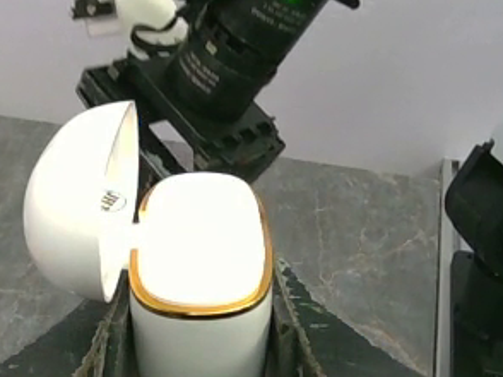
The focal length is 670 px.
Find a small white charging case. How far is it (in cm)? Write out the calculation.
Pixel: (194, 254)
Endpoints: (63, 126), (263, 376)
Apparent size = √((263 − 63)² + (376 − 126)²) = 320 px
Real size ≈ 5.7 cm
Distance = focal length × real size / apparent size = 670 × 5.7 / 320 = 11.9 cm
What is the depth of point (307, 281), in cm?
60.2
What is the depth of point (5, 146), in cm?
83.2
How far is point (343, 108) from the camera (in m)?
0.813
